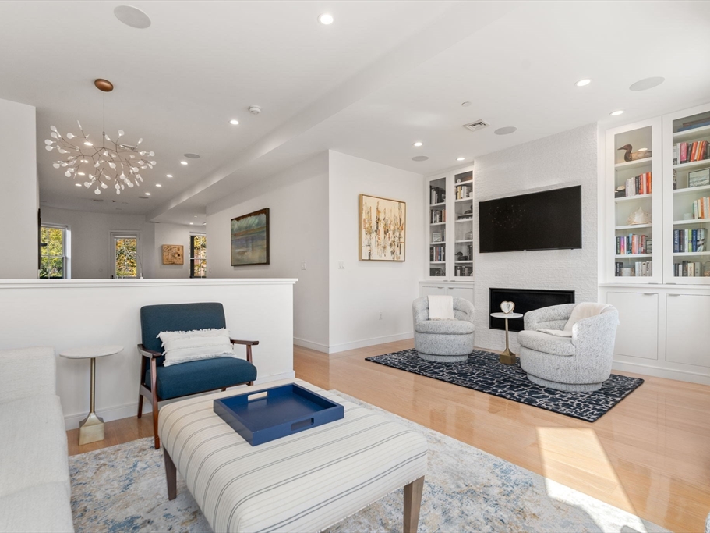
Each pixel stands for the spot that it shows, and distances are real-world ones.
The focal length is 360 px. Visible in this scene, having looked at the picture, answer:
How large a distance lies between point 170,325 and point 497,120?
3865 mm

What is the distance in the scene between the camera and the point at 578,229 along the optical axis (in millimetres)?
4317

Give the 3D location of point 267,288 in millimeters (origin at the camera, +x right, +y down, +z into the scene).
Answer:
(-889, 221, 3594)

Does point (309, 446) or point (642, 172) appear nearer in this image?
point (309, 446)

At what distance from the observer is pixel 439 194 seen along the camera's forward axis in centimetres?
608

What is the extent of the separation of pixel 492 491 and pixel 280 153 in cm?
444

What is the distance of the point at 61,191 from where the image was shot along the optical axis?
7.27m

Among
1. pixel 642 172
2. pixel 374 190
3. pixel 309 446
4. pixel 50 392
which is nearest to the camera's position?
pixel 309 446

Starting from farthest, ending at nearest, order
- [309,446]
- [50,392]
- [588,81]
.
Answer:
[588,81] > [50,392] > [309,446]

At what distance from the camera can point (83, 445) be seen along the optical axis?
88.4 inches

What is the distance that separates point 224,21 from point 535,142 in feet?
12.7

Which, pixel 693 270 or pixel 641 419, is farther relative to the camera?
pixel 693 270

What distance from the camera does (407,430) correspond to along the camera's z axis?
4.82 feet

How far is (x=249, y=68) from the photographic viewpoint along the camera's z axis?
3270 mm

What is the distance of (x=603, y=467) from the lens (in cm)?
205

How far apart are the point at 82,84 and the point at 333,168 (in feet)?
9.33

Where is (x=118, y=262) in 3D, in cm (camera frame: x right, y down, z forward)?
(-676, -11, 996)

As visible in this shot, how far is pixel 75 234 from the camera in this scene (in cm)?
923

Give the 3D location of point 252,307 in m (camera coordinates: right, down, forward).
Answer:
(-1.02, 0.40, 3.49)

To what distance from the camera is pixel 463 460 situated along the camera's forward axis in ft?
6.87

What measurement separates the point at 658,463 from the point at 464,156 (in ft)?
13.6

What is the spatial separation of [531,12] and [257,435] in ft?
9.60

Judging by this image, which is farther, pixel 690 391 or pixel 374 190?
pixel 374 190
